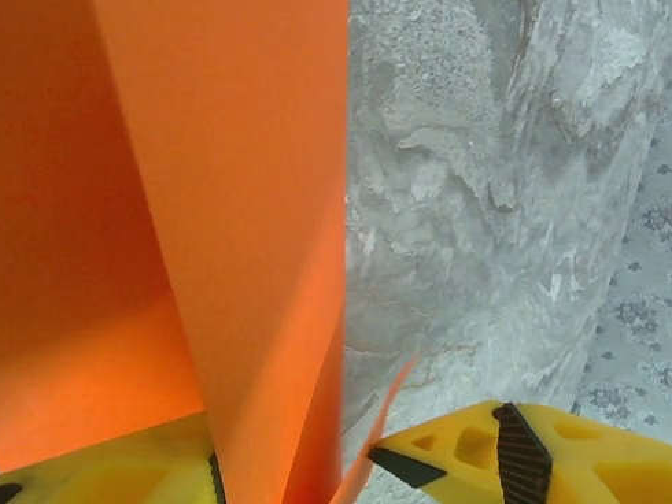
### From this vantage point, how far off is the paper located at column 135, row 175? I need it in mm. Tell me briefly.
Roughly 96 millimeters from the viewpoint.

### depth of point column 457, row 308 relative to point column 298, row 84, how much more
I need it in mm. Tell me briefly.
About 132 millimeters.

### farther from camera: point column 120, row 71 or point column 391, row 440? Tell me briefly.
Farther: point column 391, row 440

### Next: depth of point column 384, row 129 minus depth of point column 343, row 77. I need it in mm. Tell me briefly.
24 millimeters more distance.

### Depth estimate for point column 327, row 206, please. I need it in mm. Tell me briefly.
I'd estimate 145 millimeters.

